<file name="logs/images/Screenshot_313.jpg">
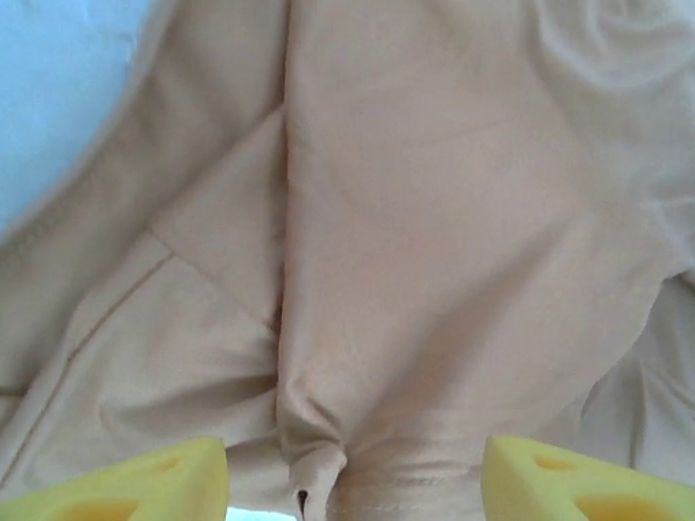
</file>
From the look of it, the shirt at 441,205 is 17.9 centimeters from the camera.
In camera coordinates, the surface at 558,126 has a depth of 19.8 centimeters.
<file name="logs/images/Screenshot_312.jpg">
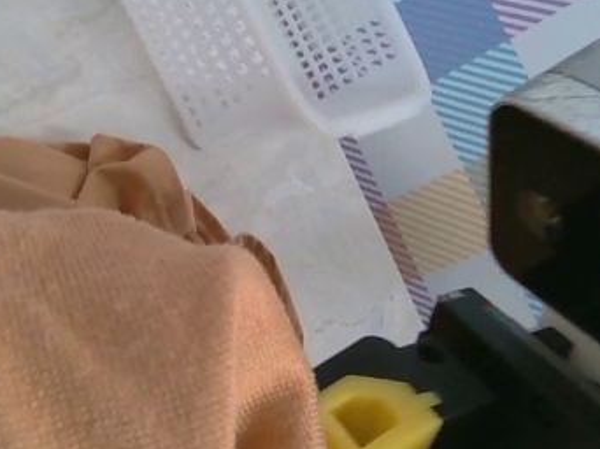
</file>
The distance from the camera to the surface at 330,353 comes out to 52.6 centimeters.
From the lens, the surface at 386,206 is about 76.3 centimeters away.
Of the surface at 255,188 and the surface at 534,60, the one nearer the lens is the surface at 255,188.
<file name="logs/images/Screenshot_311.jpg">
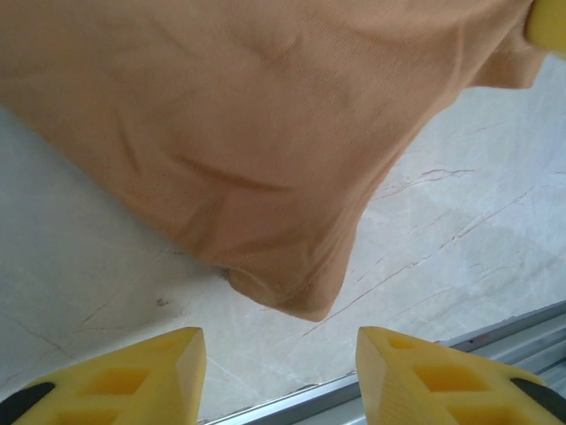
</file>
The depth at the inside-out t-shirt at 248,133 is 9.0 centimeters.
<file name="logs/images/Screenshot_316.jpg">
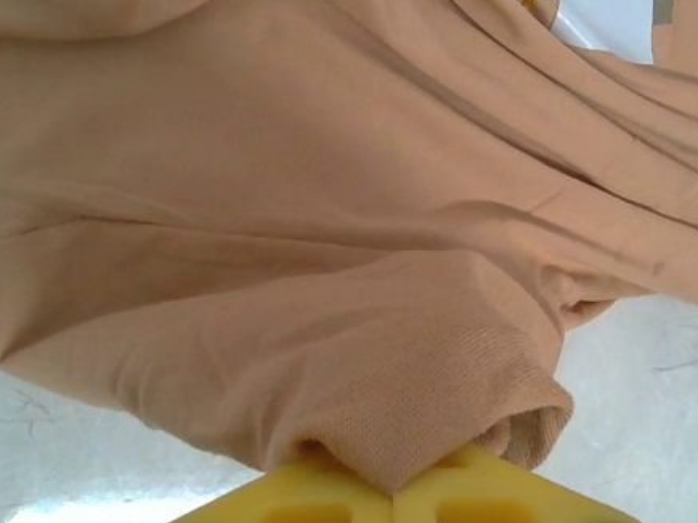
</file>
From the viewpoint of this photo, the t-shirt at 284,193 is 18.9 centimeters away.
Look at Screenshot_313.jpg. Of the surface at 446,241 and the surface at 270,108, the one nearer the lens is the surface at 270,108.
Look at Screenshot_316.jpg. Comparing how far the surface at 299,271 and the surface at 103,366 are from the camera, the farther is the surface at 299,271.
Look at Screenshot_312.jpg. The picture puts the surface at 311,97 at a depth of 65.8 centimeters.
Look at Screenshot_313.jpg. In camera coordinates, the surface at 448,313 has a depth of 17.9 centimeters.
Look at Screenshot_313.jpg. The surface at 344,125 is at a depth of 16.0 centimeters.
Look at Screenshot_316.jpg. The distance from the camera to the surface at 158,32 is 17.2 centimeters.
